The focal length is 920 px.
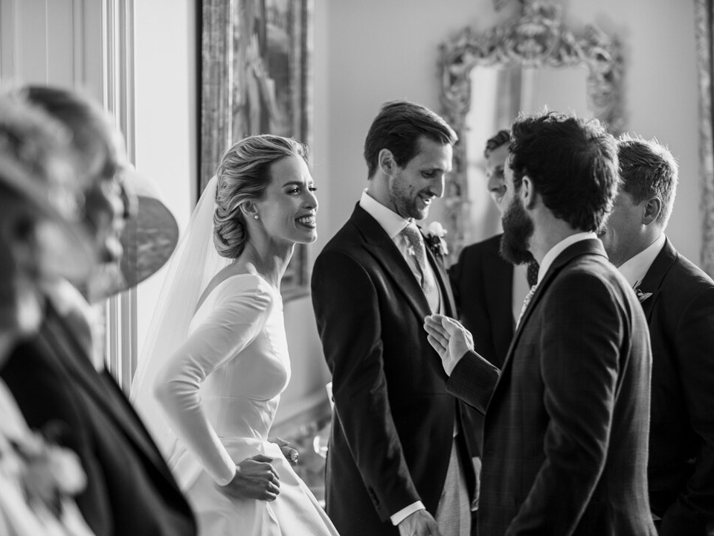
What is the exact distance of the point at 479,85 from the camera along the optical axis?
7.34 m

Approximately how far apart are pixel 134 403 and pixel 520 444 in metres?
1.12

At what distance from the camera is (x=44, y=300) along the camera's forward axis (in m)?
1.21

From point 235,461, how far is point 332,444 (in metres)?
0.59

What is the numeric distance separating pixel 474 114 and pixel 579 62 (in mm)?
902

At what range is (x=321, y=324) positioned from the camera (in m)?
2.69

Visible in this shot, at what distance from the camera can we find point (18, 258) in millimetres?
822

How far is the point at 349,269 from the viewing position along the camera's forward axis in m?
2.68

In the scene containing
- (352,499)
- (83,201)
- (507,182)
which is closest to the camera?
(83,201)

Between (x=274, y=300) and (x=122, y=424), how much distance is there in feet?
3.59

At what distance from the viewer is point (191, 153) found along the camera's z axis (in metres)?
4.38

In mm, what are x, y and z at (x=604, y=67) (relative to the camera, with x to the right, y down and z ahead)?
(1933, -1567, 7230)

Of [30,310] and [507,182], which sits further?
[507,182]

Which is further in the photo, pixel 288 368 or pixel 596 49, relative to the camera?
pixel 596 49

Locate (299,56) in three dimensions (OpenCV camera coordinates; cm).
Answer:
(-40, -147, 642)

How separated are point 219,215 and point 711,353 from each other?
4.42 feet

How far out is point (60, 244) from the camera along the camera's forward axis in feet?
2.72

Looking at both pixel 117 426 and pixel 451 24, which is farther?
pixel 451 24

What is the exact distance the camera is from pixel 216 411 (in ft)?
7.52

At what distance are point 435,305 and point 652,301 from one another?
2.49ft

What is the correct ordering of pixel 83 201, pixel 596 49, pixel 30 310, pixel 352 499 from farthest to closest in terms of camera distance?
pixel 596 49 > pixel 352 499 > pixel 83 201 > pixel 30 310

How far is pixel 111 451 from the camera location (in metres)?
1.19

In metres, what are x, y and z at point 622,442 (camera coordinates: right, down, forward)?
(0.57, 0.37, 1.98)
